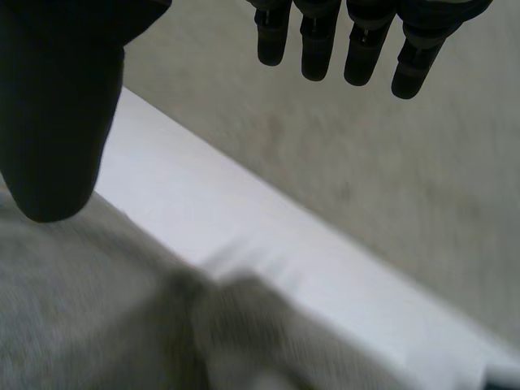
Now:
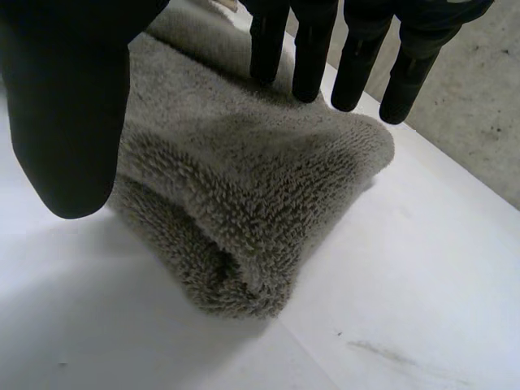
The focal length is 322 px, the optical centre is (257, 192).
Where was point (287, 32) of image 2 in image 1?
[158, 110]
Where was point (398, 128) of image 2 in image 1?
[263, 197]
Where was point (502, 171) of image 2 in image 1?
[357, 223]
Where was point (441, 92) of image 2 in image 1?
[298, 159]
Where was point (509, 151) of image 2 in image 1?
[358, 206]
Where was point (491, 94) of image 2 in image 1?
[335, 159]
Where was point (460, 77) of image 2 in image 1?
[310, 146]
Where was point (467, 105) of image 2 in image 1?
[320, 169]
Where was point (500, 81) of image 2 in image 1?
[340, 149]
